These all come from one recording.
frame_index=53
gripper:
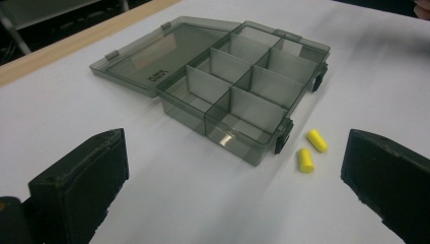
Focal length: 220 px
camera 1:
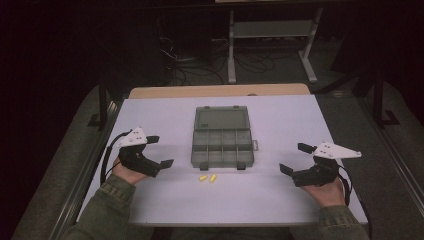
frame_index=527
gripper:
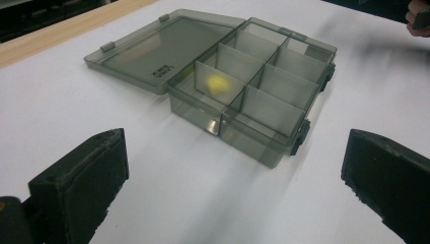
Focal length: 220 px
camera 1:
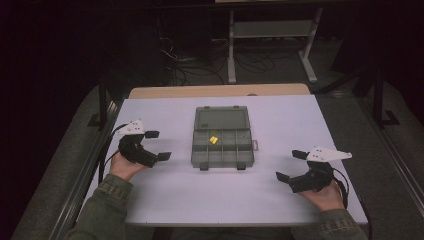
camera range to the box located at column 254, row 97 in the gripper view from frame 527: 0.230 m
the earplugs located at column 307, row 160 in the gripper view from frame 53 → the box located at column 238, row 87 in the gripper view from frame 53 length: 0.108 m
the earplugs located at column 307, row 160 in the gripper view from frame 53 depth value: 0.215 m
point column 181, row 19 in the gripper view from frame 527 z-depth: 0.385 m
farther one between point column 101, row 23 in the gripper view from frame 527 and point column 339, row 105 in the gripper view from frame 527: point column 101, row 23 in the gripper view from frame 527
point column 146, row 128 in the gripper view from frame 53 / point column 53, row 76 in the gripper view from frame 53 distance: 0.182 m
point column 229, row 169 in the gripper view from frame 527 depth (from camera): 0.212 m
